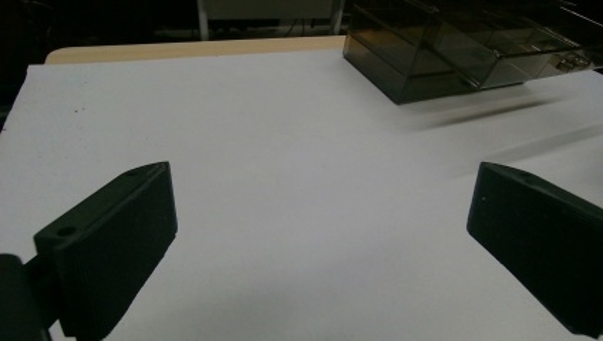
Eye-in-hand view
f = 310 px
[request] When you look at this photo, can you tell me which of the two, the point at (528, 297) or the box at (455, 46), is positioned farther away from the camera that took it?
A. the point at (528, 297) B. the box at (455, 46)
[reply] B
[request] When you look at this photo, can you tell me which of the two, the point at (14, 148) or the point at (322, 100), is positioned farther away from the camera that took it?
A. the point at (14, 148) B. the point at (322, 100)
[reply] B
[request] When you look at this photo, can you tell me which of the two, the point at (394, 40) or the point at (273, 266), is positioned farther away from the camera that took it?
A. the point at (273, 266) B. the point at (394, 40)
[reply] B
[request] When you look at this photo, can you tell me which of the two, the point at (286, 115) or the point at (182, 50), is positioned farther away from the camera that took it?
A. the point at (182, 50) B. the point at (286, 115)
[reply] A
